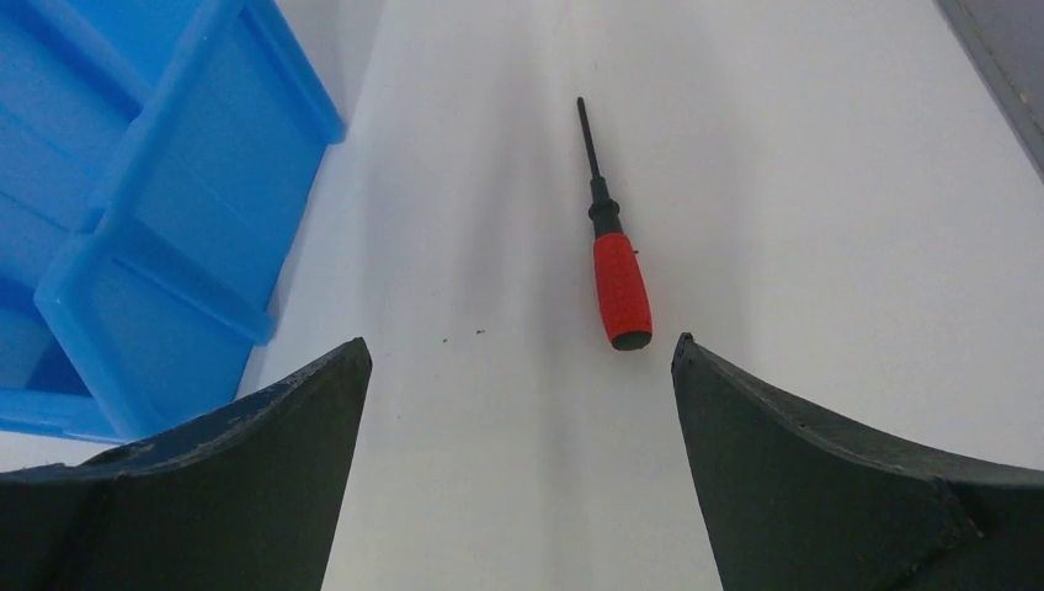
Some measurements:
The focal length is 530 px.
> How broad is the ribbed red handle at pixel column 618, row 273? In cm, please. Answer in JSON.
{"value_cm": 2.2}
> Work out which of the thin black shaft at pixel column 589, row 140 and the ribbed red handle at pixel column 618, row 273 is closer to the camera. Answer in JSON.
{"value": "ribbed red handle"}
